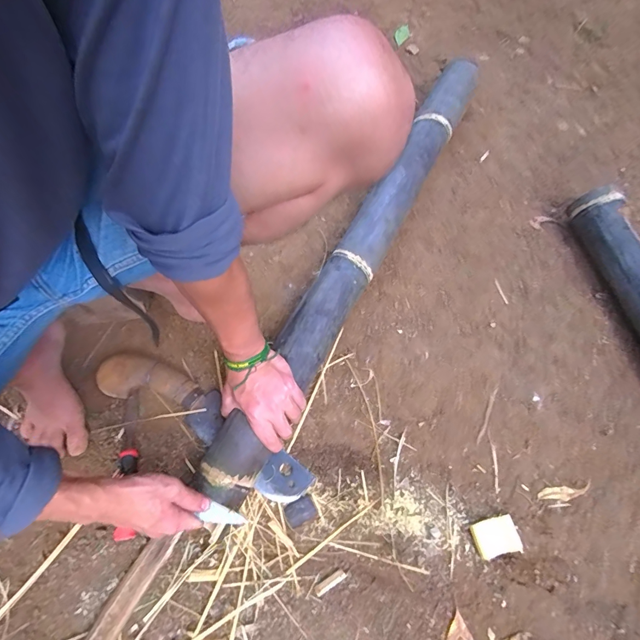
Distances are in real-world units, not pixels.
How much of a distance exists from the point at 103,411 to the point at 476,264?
70.0cm

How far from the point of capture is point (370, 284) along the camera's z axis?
0.698 meters

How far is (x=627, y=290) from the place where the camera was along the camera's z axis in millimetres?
634

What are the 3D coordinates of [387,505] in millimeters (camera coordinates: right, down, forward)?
(99, 275, 553)

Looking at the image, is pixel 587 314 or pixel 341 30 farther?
pixel 587 314

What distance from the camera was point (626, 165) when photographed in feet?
2.638

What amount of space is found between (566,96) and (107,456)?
1149 mm

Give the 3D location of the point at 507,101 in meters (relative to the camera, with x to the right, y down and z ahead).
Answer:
(0.415, -0.485, 0.881)

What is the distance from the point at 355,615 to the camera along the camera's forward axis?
49.8 cm

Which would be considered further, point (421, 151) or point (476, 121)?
point (476, 121)

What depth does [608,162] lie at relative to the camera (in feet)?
2.689

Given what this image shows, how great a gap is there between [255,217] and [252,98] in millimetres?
104

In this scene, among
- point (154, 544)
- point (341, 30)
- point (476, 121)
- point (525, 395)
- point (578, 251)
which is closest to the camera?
point (341, 30)

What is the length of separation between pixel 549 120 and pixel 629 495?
0.735 m

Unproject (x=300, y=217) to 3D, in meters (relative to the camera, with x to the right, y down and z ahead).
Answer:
(-0.020, -0.099, 0.374)

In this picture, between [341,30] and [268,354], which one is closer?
[341,30]

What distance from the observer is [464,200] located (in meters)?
0.774

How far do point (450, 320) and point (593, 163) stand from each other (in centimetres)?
47.9

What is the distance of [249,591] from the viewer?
0.495m

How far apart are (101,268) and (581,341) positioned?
2.377ft

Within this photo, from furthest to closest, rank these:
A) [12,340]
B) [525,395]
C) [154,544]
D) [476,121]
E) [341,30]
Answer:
[476,121] → [525,395] → [154,544] → [12,340] → [341,30]

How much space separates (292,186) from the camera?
12.52 inches

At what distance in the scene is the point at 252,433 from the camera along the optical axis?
1.668 ft
